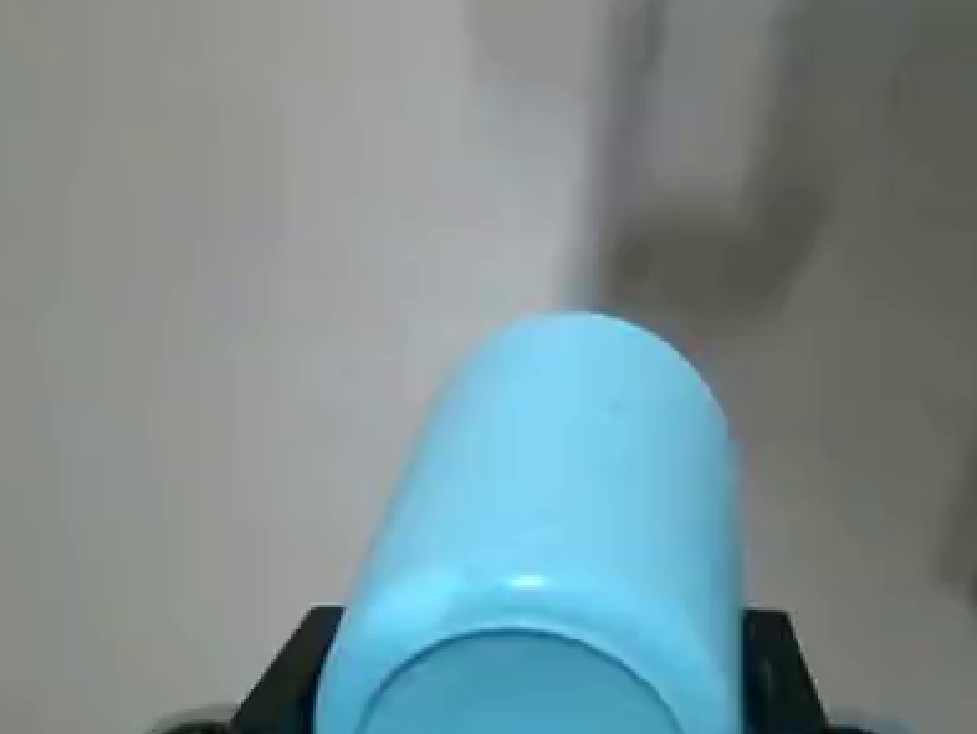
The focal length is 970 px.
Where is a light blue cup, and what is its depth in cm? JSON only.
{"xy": [530, 720], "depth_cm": 11.8}
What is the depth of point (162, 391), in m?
0.341
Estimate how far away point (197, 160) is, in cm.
32.4
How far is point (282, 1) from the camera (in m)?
0.311
